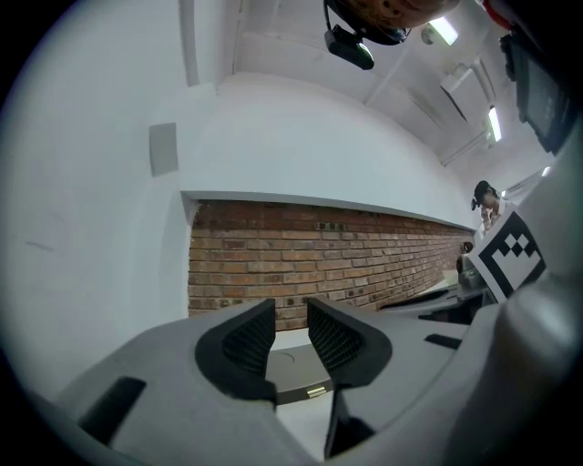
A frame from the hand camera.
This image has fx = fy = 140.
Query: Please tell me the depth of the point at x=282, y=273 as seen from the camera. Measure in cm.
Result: roughly 68.1cm
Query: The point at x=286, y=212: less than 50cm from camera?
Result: no
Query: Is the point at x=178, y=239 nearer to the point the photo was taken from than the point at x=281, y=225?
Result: yes
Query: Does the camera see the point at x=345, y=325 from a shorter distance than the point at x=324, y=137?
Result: yes
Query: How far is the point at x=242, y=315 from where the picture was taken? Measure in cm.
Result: roughly 8.0cm
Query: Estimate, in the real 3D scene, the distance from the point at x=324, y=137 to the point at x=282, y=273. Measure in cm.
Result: roughly 93.1cm
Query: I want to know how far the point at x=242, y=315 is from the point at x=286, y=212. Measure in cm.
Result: roughly 72.2cm
